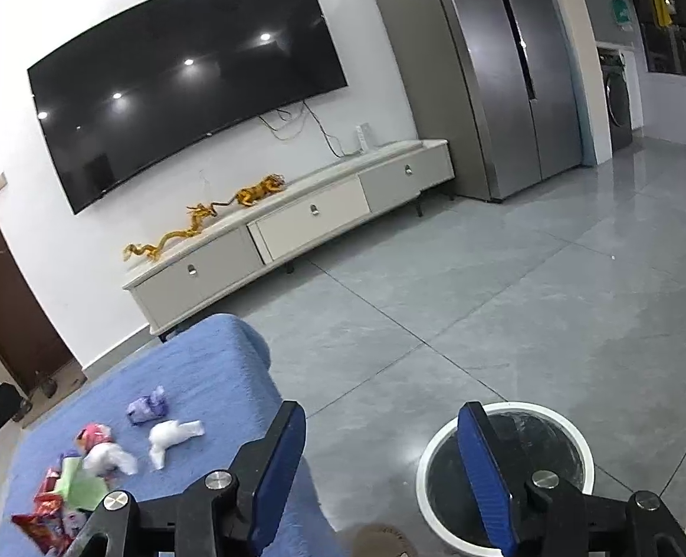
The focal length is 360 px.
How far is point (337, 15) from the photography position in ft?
5.596

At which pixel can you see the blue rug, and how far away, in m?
(221,378), 0.436 m

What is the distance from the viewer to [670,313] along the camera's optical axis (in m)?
0.768

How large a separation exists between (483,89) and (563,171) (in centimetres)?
86.1

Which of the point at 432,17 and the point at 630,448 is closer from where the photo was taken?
the point at 630,448

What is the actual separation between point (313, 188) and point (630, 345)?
1450mm

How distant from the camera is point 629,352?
73.4 centimetres

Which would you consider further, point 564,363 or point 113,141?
point 113,141

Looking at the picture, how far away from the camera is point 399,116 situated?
206.7 centimetres

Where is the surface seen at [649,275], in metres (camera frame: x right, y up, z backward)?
(1.078, 0.046, -0.948)

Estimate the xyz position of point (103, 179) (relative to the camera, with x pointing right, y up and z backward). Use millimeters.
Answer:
(-1168, 508, -1436)

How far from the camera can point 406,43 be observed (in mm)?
1755

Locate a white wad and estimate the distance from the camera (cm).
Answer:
(173, 436), 34.0 cm

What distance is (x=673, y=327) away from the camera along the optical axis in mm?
723

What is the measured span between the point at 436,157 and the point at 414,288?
93.9 centimetres

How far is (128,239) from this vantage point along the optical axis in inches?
63.84

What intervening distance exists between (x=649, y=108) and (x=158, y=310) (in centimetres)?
416.5

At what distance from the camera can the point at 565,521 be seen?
5.2 cm
